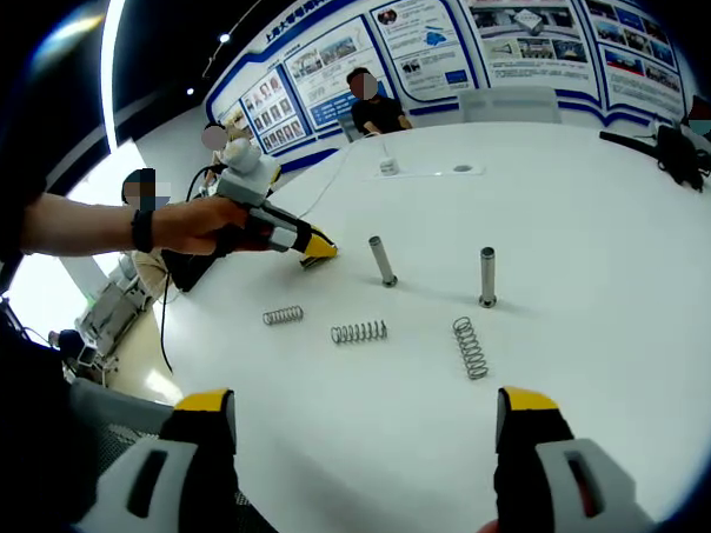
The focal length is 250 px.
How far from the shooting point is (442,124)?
6.101 feet

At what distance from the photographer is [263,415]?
0.623 ft

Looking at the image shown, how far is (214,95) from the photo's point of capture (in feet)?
10.232

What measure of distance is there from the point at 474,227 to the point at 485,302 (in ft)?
0.419

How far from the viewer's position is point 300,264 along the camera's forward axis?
0.375 metres

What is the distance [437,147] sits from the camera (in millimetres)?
625

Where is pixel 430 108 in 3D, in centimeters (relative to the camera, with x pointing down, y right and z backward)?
(-141.7, 64.4, -181.5)

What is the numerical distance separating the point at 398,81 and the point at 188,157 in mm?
3979

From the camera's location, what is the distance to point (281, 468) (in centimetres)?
14.3

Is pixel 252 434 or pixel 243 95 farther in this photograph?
pixel 243 95

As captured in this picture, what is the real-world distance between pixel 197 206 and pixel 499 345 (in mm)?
335

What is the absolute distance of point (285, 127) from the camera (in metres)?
2.888

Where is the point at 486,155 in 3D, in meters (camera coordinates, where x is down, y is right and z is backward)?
(-0.257, 0.296, -0.469)

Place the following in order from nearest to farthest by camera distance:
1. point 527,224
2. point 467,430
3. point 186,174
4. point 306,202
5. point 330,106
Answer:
1. point 467,430
2. point 527,224
3. point 306,202
4. point 330,106
5. point 186,174

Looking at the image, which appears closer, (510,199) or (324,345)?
(324,345)

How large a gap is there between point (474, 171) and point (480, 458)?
1.530 feet

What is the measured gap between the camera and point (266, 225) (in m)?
0.283

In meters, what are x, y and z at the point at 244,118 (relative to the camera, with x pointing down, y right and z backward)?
(-2.369, -1.790, -3.150)

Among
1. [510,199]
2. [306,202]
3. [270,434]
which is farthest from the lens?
[306,202]

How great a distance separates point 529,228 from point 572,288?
0.108 meters

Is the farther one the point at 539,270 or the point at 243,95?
the point at 243,95

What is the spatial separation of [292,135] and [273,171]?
3.197m

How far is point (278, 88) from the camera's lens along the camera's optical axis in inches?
96.80
